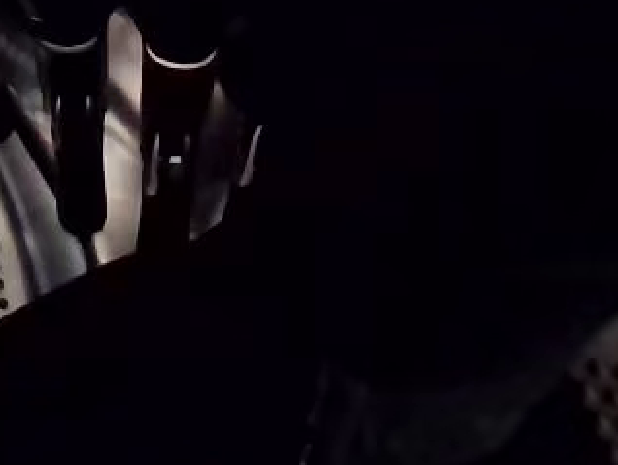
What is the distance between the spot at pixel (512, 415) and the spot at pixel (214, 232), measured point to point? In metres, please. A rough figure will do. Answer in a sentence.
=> The spot at pixel (214, 232) lies at a distance from the spot at pixel (512, 415) of about 0.05 m.
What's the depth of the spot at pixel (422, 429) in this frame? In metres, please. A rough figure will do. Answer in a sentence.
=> Relative to the camera, the spot at pixel (422, 429) sits at a depth of 0.08 m.
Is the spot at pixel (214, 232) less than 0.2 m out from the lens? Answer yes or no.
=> Yes
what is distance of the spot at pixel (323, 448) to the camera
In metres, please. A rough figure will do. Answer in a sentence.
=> The picture puts the spot at pixel (323, 448) at a depth of 0.08 m.
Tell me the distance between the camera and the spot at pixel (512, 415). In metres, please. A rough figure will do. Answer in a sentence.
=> The spot at pixel (512, 415) sits 0.08 m from the camera.
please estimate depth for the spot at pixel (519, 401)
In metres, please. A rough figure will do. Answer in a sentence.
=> The depth of the spot at pixel (519, 401) is 0.08 m.
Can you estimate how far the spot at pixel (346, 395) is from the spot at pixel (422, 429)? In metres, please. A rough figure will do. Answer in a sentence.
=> The spot at pixel (346, 395) lies at a distance from the spot at pixel (422, 429) of about 0.01 m.
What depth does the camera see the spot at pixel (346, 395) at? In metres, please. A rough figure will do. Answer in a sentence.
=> Seen from the camera, the spot at pixel (346, 395) lies at a depth of 0.08 m.
